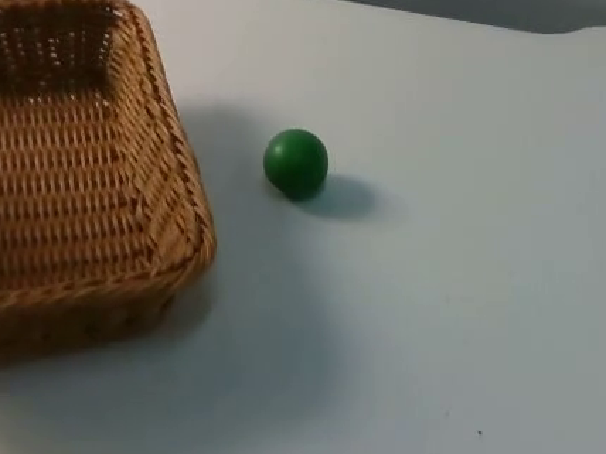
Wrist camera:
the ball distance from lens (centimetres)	56
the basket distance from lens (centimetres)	58
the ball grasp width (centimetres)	5
